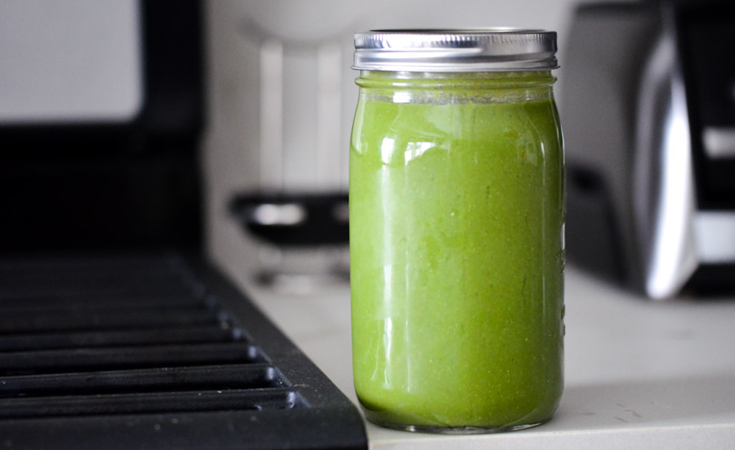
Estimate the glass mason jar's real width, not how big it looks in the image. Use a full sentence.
For the glass mason jar, the width is 3.6 inches.

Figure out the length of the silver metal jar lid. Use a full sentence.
The span of the silver metal jar lid along its longest direction is 3.4 inches.

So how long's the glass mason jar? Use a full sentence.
The maximum extent of the glass mason jar is roughly 6.9 inches.

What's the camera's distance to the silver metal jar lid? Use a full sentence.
The silver metal jar lid lies at roughly 24.6 inches from the camera.

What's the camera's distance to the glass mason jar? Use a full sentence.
From the lens, the glass mason jar is about 25.1 inches away.

